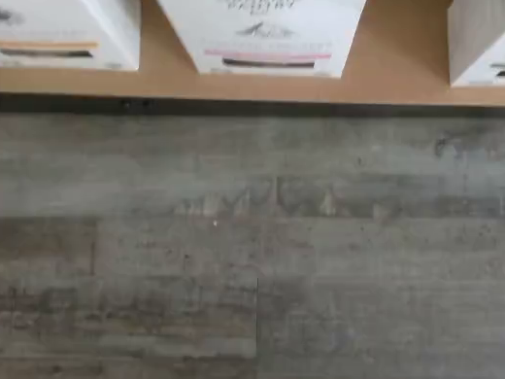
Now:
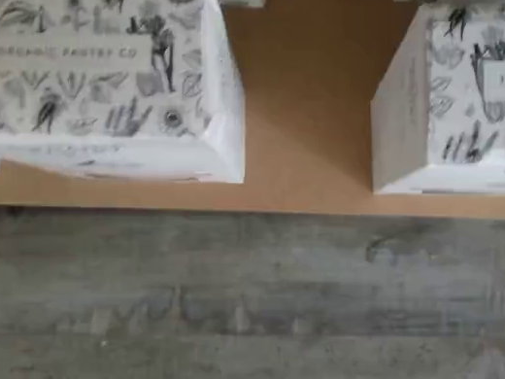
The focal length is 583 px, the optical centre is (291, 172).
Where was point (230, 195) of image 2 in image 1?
[330, 89]
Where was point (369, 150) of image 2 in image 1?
[446, 51]
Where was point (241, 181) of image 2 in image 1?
[340, 76]
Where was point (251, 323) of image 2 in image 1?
[337, 207]
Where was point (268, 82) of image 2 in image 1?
out of view
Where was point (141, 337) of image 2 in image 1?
[246, 219]
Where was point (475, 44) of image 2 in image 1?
out of view
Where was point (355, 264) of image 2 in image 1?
[426, 159]
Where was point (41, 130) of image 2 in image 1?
out of view
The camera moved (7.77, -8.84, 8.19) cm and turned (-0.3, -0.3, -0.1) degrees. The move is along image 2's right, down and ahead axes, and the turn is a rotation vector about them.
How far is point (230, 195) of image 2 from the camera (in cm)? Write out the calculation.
In image 1: (330, 89)
Lens distortion: small
With the camera's turn undone = (330, 89) rotated by (0.3, 0.3, 0.1) degrees = (333, 86)
Parallax in y = 86 − 195 = -109 px
Pixels from centre = 86 − 172 = -86 px
Depth = (focal length × move down − pixels from centre × move ahead) ÷ parallax = (583 × (-8.84) − (-86) × 8.19) ÷ (-109) = (-5153.72 − (-704.34)) ÷ (-109) = -4449.38 ÷ (-109) = 40.8 cm
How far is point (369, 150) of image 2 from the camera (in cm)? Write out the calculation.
In image 1: (446, 51)
Lens distortion: small
With the camera's turn undone = (446, 51) rotated by (0.3, 0.3, 0.1) degrees = (450, 48)
Parallax in y = 48 − 150 = -102 px
Pixels from centre = 48 − 172 = -124 px
Depth = (focal length × move down − pixels from centre × move ahead) ÷ parallax = (583 × (-8.84) − (-124) × 8.19) ÷ (-102) = (-5153.72 − (-1015.56)) ÷ (-102) = -4138.16 ÷ (-102) = 40.6 cm
